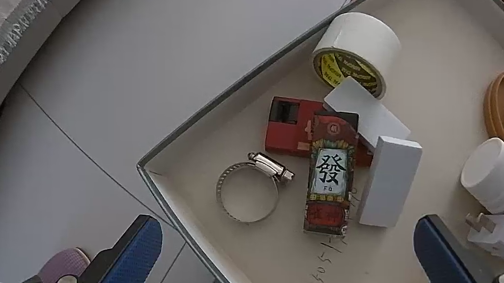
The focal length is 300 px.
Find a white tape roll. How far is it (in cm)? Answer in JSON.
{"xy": [356, 46], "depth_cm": 14.9}
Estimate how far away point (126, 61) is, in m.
0.69
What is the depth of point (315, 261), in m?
0.16
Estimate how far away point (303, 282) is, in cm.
15.8
